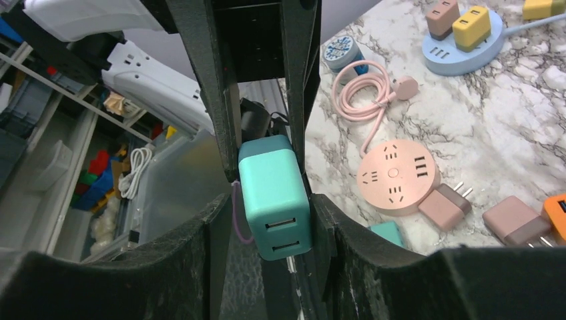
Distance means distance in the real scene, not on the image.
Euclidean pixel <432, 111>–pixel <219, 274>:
17.0 inches
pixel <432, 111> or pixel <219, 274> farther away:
pixel <432, 111>
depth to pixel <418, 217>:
15.1 inches
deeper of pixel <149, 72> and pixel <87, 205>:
pixel <87, 205>
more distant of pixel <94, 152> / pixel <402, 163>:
pixel <94, 152>
